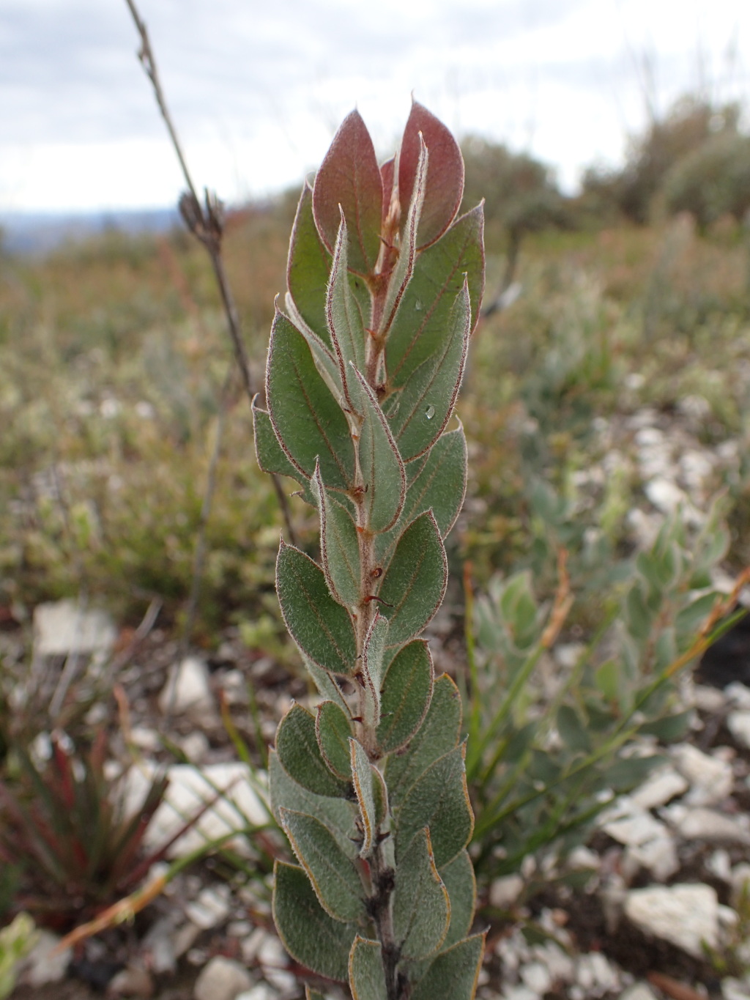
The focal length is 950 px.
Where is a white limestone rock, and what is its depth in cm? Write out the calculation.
Location: (194, 800)
Opposite edges: (126, 808), (262, 800)
Apparent span = sqrt((262 - 126)^2 + (808 - 800)^2) = 136 px
Real span ≈ 5.3 cm
Distance from the camera = focal length * real span / apparent span = 950 * 5.3 / 136 = 37.0 cm
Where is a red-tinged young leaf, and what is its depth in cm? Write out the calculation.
Location: (406, 247)
Opposite edges: (386, 333), (420, 137)
Apparent span = sqrt((420 - 386)^2 + (333 - 137)^2) = 199 px
Real span ≈ 2.6 cm
Distance from the camera = focal length * real span / apparent span = 950 * 2.6 / 199 = 12.4 cm
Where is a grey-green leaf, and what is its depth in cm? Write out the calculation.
Location: (344, 319)
Opposite edges: (342, 213), (356, 411)
Apparent span = sqrt((356 - 342)^2 + (411 - 213)^2) = 198 px
Real span ≈ 2.5 cm
Distance from the camera = focal length * real span / apparent span = 950 * 2.5 / 198 = 12.0 cm
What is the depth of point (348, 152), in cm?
12.8
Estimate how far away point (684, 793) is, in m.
0.381
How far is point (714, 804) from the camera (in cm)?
37.2
